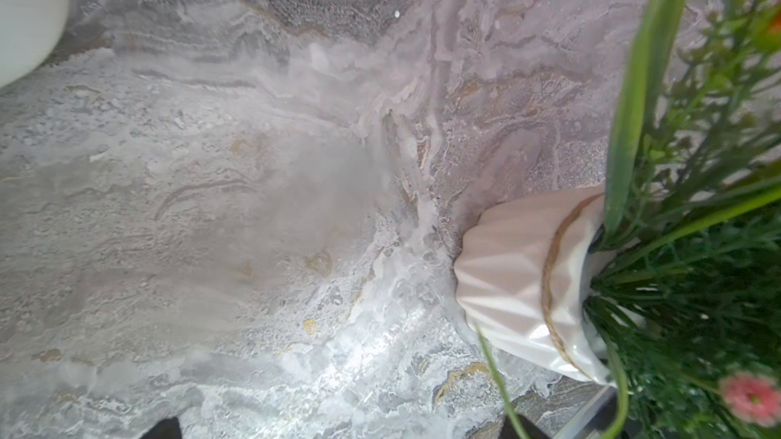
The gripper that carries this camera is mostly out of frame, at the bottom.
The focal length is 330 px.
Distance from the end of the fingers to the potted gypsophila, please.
12.9 cm.

